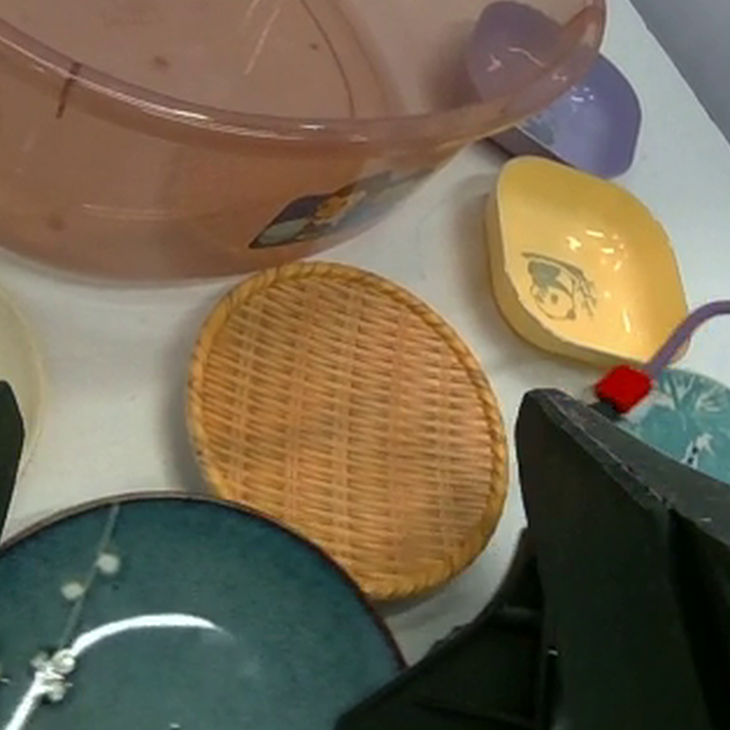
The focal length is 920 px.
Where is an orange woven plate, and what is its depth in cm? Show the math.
Position in the image: (342, 405)
Endpoints: (207, 324), (498, 516)
Apparent size = sqrt((498 - 207)**2 + (516 - 324)**2) = 349 px
Actual size ~ 17.5 cm
Depth = focal length * actual size / apparent size = 920 * 17.5 / 349 = 46.1 cm
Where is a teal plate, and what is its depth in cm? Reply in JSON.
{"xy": [170, 654], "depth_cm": 36.8}
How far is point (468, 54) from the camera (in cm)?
57.3
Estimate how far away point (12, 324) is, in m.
0.42
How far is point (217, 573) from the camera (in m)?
0.38
